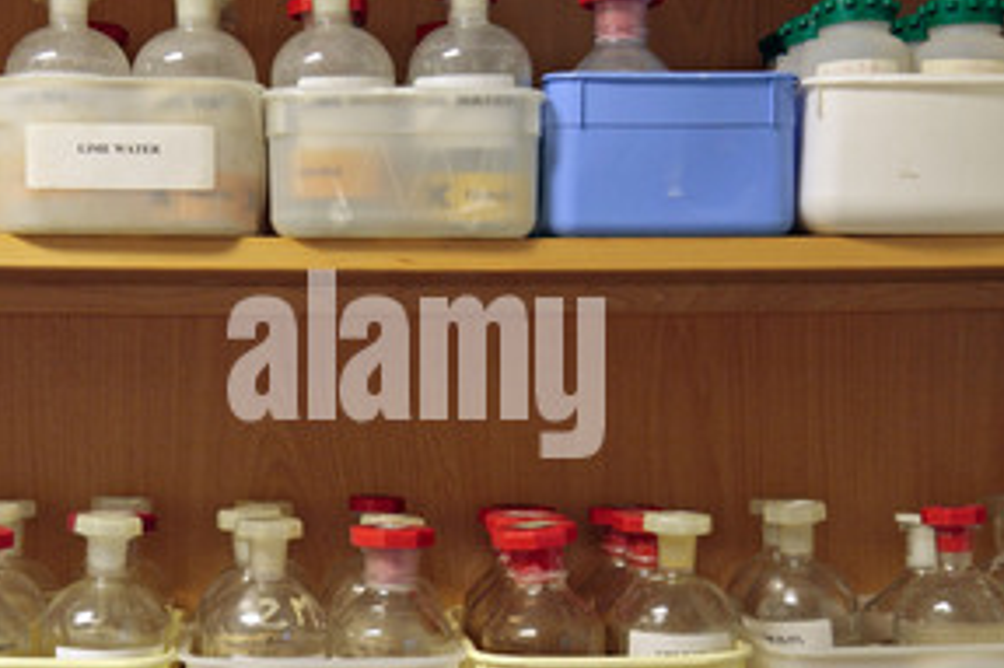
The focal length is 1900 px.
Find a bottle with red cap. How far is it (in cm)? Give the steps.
Pixel: (390, 596)
Opposite edges: (390, 655), (393, 515)
Apparent span = √((393 − 390)² + (655 − 515)²) = 140 px
Actual span ≈ 8.5 cm
Distance from the camera = focal length × actual span ÷ apparent span = 1900 × 8.5 ÷ 140 = 115.4 cm
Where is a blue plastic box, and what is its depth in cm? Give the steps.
Pixel: (669, 152)
Opposite edges: (543, 155), (795, 152)
Apparent span = √((795 − 543)² + (155 − 152)²) = 252 px
Actual span ≈ 15.1 cm
Distance from the camera = focal length × actual span ÷ apparent span = 1900 × 15.1 ÷ 252 = 113.8 cm
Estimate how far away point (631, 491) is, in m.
1.36
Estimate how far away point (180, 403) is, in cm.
135.2
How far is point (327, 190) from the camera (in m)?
1.12
